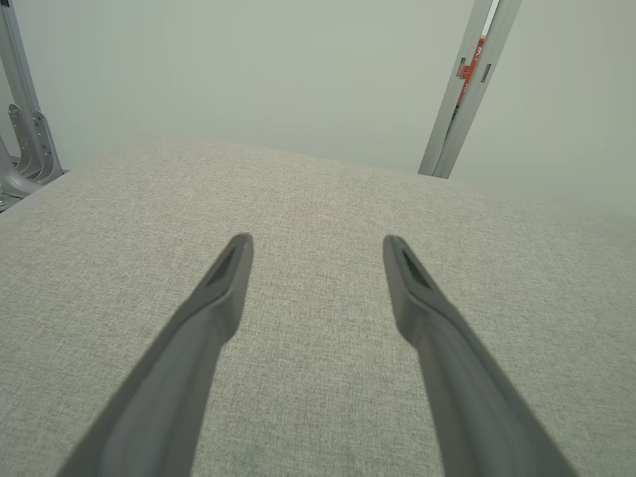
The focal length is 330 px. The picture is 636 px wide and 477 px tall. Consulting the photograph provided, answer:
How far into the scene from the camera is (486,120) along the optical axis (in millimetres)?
684

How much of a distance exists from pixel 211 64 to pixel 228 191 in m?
0.494

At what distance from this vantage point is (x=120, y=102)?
2.474 feet

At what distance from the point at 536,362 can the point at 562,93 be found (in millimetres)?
659

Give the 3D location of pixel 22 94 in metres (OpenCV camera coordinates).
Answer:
(-0.754, -0.367, 0.760)

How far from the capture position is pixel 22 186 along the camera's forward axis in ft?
2.545

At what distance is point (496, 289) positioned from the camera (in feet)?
0.880

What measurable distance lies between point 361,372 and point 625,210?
91.9cm

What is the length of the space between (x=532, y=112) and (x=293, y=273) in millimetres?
687

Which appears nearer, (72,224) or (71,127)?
(72,224)

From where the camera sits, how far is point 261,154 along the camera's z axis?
44.4 centimetres

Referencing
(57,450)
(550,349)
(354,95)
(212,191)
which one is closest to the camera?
(57,450)

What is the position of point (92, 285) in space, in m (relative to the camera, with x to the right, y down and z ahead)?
(-0.159, 0.034, 0.222)

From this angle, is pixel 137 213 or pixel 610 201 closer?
pixel 137 213

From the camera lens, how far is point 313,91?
68.7cm

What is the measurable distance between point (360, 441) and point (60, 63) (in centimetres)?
98.7

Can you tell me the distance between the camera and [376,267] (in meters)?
0.271

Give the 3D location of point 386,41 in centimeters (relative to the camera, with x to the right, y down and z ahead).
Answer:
(13.6, -38.8, 61.7)

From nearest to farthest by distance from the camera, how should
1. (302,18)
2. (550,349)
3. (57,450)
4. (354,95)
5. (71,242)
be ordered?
(57,450)
(550,349)
(71,242)
(302,18)
(354,95)

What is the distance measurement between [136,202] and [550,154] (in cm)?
81.3

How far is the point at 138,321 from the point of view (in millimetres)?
206

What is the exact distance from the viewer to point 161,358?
0.063 m

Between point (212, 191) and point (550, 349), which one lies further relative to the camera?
point (212, 191)
